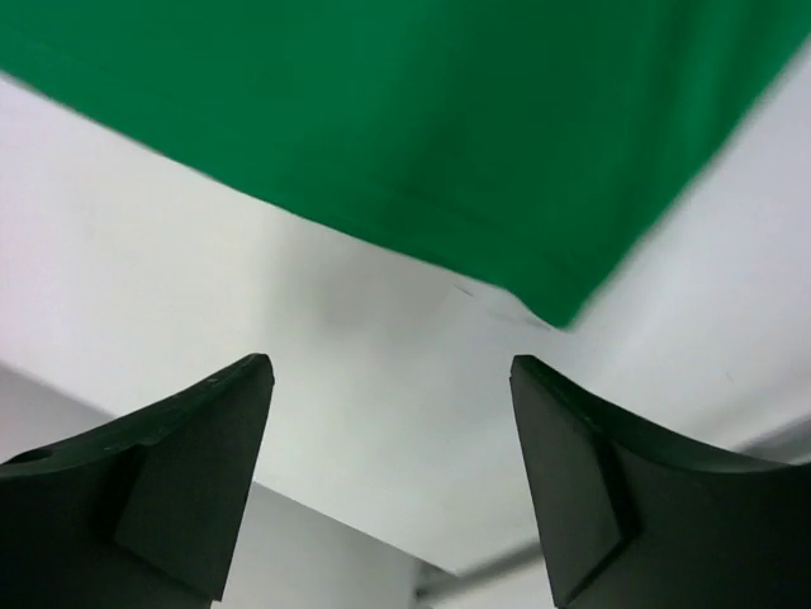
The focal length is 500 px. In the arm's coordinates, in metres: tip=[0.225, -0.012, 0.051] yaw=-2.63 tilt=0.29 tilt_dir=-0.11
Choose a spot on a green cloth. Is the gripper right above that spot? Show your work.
Green cloth: at (502, 142)
Where the gripper would land: (427, 261)
Gap right in the image ≈ 0.023 m
Gap up in the image ≈ 0.049 m
Image right, in the arm's axes = (cos(yaw), sin(yaw)) = (cos(-2.63), sin(-2.63)) = (-0.872, -0.490)
Image up, in the arm's axes = (-sin(yaw), cos(yaw)) = (0.490, -0.872)
Move = gap right * image right + gap up * image up = 0.023 * (-0.872, -0.490) + 0.049 * (0.490, -0.872) = (0.004, -0.054) m
Goal = tip + move = (0.225, -0.012) + (0.004, -0.054) = (0.229, -0.066) m
Length of the move = sqrt(0.004^2 + (-0.054)^2) = 0.054 m
Lined up (within 0.02 m)? 0.054 >= 0.02, so no
